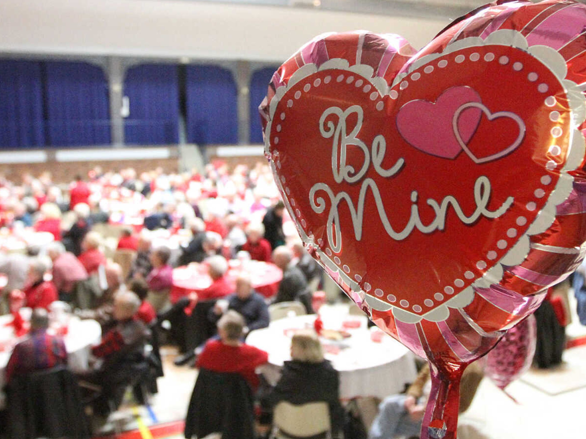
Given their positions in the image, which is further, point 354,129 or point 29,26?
point 29,26

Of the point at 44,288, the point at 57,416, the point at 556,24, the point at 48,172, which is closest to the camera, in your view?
the point at 556,24

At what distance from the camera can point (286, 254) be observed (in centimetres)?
587

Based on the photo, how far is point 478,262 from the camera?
1.27 m

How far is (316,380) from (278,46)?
12.4 metres

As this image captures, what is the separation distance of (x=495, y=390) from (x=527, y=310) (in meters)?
4.05

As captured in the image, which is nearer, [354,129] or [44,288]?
[354,129]

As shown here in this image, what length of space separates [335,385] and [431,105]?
8.52 feet

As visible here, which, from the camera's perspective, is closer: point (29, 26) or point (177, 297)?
point (177, 297)

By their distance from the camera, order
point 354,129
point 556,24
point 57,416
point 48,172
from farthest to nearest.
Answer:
point 48,172, point 57,416, point 354,129, point 556,24

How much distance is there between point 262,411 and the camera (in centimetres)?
439

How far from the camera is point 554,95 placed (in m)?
1.13

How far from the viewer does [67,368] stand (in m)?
3.91

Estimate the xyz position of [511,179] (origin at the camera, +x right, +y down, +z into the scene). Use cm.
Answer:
(44, -8, 118)

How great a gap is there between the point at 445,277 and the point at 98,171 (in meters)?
14.2

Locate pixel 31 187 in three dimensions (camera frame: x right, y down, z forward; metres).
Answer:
(-5.29, -0.64, 11.91)

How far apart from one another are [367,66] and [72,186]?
1101cm

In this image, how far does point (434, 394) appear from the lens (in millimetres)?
1493

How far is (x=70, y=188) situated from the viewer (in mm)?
12308

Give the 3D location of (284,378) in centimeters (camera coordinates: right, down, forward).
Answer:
(-5, 97, 358)

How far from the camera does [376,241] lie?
144 cm

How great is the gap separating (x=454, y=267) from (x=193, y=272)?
5.27m

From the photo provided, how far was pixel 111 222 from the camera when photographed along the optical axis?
904cm
